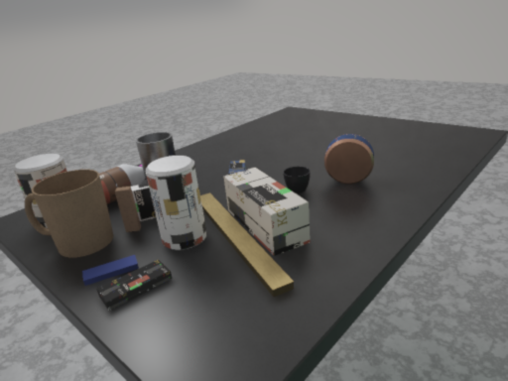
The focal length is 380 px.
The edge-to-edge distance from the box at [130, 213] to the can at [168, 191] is 5 centimeters.
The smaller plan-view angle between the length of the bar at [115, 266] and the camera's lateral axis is 25 deg.
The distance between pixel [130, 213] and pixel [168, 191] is 13 centimeters.
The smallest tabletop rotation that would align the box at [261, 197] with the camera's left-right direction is 63 deg.
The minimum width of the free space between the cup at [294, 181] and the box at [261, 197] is 5 centimeters.
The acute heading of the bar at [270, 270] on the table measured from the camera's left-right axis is 64 deg.
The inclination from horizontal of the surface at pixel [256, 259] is 1 deg.
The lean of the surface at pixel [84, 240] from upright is 3 deg.
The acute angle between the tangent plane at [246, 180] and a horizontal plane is 0 deg.
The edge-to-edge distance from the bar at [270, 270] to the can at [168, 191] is 2 centimeters.
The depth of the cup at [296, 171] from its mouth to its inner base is 3 centimeters.
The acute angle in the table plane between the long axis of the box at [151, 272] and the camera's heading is 54 deg.
